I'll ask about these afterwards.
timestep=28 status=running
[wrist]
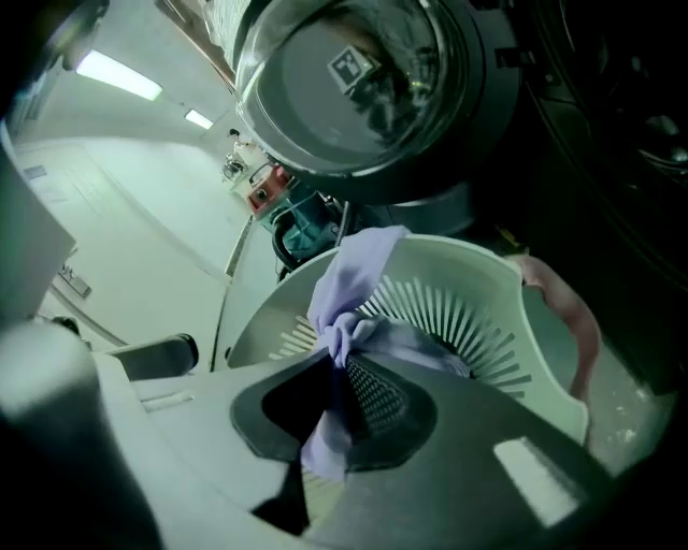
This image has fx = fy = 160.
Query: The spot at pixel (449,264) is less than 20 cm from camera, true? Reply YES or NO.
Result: YES
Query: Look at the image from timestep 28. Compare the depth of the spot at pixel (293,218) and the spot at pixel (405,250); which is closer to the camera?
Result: the spot at pixel (405,250)
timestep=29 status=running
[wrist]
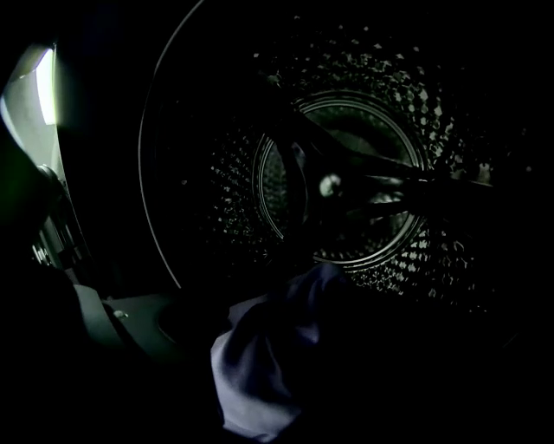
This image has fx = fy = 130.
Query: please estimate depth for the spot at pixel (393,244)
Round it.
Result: ~30 cm
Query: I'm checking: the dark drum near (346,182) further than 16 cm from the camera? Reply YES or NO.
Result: YES
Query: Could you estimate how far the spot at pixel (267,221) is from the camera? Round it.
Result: ~49 cm
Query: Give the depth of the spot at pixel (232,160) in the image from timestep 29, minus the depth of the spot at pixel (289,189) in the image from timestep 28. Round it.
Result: -21 cm
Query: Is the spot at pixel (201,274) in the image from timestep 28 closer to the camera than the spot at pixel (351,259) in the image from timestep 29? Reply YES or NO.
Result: NO
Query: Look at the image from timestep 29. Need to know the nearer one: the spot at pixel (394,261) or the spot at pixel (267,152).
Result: the spot at pixel (394,261)
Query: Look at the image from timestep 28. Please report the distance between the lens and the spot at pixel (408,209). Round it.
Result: ~37 cm
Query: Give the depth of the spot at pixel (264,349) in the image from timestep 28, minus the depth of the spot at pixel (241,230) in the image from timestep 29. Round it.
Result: -16 cm
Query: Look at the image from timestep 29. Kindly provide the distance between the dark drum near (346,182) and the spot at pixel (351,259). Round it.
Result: ~24 cm
